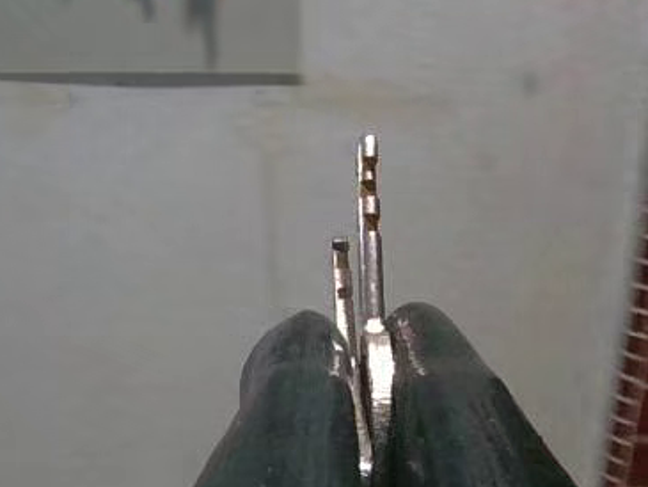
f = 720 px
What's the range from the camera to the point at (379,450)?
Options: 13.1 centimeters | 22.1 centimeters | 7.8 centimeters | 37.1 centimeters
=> 7.8 centimeters
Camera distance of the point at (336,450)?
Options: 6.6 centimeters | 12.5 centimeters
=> 6.6 centimeters
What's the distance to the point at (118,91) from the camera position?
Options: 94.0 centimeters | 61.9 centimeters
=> 61.9 centimeters
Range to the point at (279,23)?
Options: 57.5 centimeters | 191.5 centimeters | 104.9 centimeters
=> 57.5 centimeters
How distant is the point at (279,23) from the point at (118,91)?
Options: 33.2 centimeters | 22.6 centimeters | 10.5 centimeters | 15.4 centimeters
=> 15.4 centimeters
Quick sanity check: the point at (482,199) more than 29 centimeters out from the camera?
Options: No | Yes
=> Yes
